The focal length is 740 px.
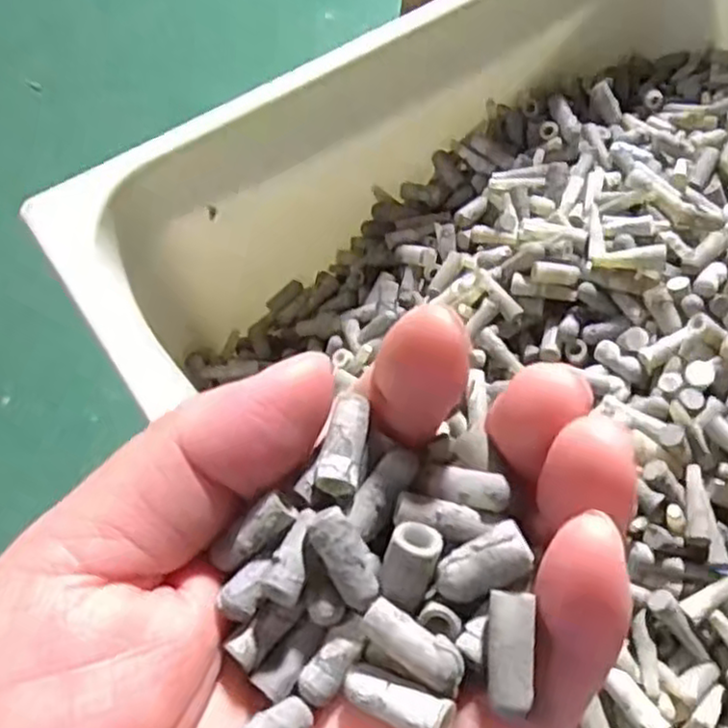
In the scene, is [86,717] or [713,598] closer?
[86,717]

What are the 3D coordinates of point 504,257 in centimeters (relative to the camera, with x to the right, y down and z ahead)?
(4.6, -3.5, 24.2)

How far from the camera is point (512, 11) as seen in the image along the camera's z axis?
0.26m

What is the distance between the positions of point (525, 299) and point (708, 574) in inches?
3.73

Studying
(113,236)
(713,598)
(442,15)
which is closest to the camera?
(713,598)

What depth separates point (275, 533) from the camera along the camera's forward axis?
119 millimetres

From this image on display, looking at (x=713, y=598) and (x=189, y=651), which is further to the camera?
(x=713, y=598)

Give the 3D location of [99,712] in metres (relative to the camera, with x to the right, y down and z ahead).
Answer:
(-0.035, 0.047, 0.099)

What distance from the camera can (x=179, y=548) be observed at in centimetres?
11.6

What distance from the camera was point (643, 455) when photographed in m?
0.19

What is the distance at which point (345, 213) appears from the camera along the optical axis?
279 mm

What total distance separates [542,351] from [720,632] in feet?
0.30

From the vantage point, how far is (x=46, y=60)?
3.773 ft

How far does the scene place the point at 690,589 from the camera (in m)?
0.18

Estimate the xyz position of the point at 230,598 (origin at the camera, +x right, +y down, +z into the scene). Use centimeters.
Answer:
(-2.1, 3.7, 11.6)

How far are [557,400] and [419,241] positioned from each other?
6.26 inches

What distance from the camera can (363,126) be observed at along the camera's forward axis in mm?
266

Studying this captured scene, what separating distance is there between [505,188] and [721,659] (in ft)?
0.53

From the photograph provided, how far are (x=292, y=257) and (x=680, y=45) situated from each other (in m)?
0.19

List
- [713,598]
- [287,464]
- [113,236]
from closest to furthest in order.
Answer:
[287,464] < [713,598] < [113,236]

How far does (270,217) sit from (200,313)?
4.1 cm

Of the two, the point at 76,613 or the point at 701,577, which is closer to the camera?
the point at 76,613

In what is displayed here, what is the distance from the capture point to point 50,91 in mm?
1095
